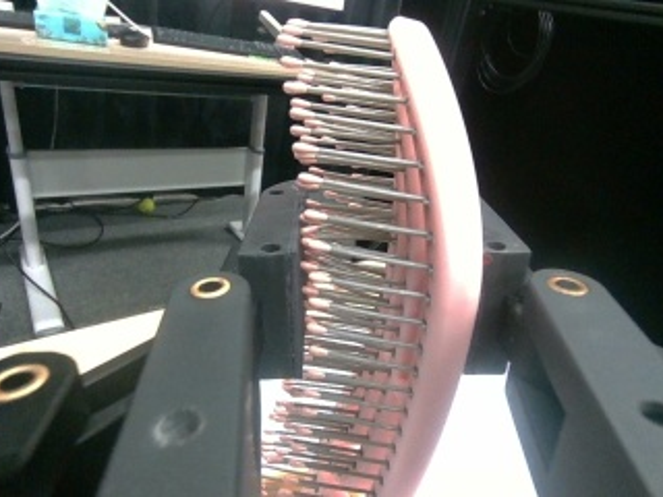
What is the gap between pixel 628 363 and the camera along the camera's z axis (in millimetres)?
59

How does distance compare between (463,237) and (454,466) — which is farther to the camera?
(454,466)

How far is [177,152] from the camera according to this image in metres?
1.573

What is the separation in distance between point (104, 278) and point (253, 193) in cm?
59.5

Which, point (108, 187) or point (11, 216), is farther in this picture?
point (11, 216)

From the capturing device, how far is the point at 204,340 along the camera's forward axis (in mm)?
64

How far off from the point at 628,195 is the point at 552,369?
114.9 cm

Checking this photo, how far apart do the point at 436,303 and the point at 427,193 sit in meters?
0.020

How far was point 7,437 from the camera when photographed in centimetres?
5.1

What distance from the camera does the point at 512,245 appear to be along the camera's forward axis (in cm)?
8.4

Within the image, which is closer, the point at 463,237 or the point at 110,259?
the point at 463,237

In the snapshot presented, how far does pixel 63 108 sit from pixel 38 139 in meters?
0.132

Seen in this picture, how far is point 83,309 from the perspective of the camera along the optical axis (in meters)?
1.349

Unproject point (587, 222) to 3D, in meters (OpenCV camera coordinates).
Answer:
(0.636, -0.064, 1.098)

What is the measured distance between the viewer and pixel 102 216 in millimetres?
1842

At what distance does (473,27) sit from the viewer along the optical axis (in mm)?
1282

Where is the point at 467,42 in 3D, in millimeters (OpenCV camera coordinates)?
(398, -604, 1301)

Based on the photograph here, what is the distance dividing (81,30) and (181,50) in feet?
0.832

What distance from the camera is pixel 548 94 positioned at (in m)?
1.177

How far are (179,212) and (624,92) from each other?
1669mm

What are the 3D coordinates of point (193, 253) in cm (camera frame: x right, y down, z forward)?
(-52.5, 2.0, 172.2)

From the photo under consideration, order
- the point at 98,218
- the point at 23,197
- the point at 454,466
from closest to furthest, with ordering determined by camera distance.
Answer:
the point at 454,466 → the point at 23,197 → the point at 98,218

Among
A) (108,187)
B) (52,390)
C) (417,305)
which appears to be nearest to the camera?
(52,390)
